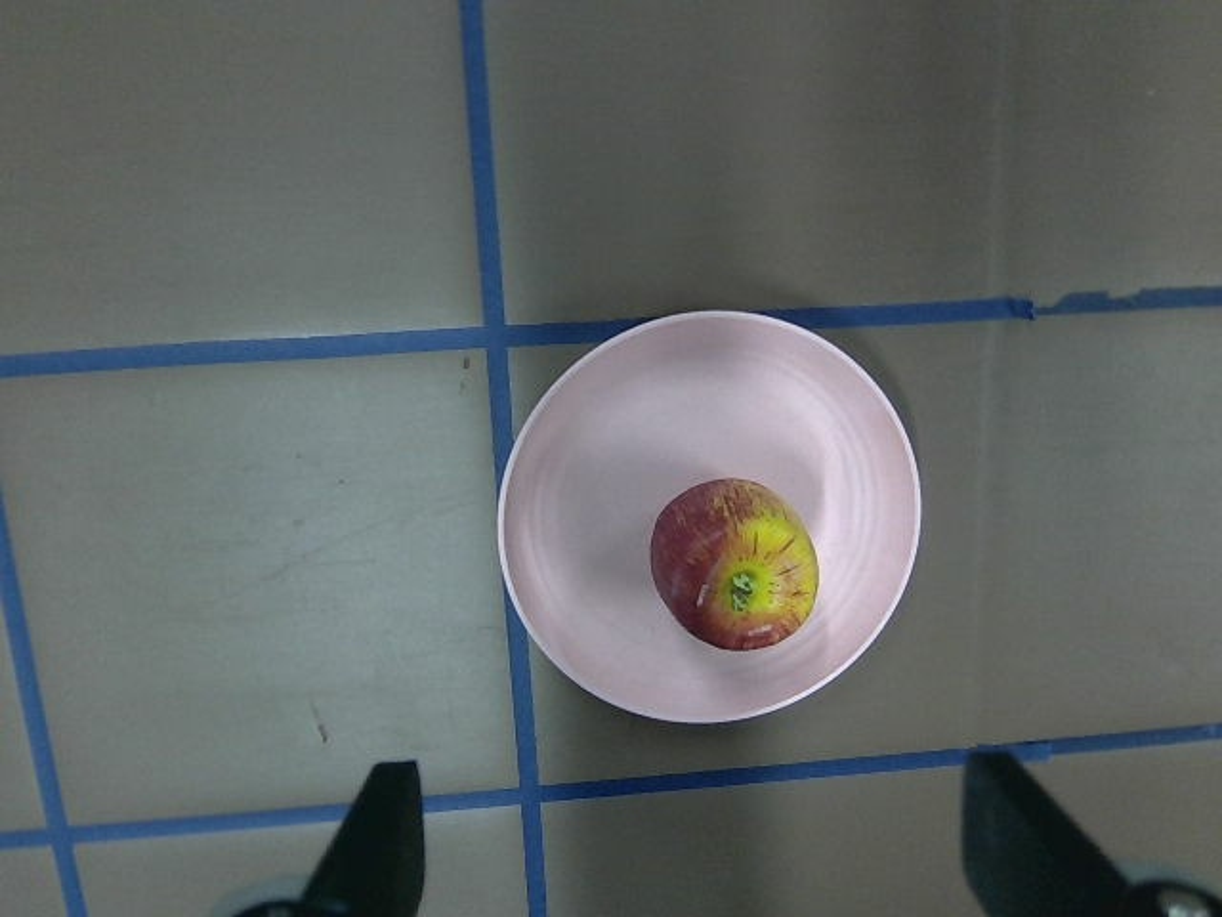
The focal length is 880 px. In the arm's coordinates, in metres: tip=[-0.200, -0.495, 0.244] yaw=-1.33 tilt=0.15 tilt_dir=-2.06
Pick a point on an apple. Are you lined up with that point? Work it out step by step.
Apple: at (732, 553)
Spot straight below the gripper: (582, 478)
Error right in the image ~ 0.053 m
Error up in the image ~ -0.018 m
Image right, in the arm's axes = (cos(yaw), sin(yaw)) = (cos(-1.33), sin(-1.33)) = (0.238, -0.971)
Image up, in the arm's axes = (-sin(yaw), cos(yaw)) = (0.971, 0.238)
Move = error right * image right + error up * image up = 0.053 * (0.238, -0.971) + (-0.018) * (0.971, 0.238) = (-0.005, -0.056) m
Goal = tip + move = (-0.200, -0.495) + (-0.005, -0.056) = (-0.205, -0.551) m
Distance to move = sqrt((-0.005)**2 + (-0.056)**2) = 0.056 m
Lined up (within 0.02 m)? 0.056 >= 0.02, so no
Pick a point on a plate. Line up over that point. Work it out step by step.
Plate: at (690, 400)
Spot straight below the gripper: (582, 478)
Error right in the image ~ 0.049 m
Error up in the image ~ 0.034 m
Image right, in the arm's axes = (cos(yaw), sin(yaw)) = (cos(-1.33), sin(-1.33)) = (0.238, -0.971)
Image up, in the arm's axes = (-sin(yaw), cos(yaw)) = (0.971, 0.238)
Move = error right * image right + error up * image up = 0.049 * (0.238, -0.971) + 0.034 * (0.971, 0.238) = (0.045, -0.039) m
Goal = tip + move = (-0.200, -0.495) + (0.045, -0.039) = (-0.155, -0.534) m
Distance to move = sqrt(0.045**2 + (-0.039)**2) = 0.060 m
Already lined up (within 0.02 m)? 0.060 >= 0.02, so no
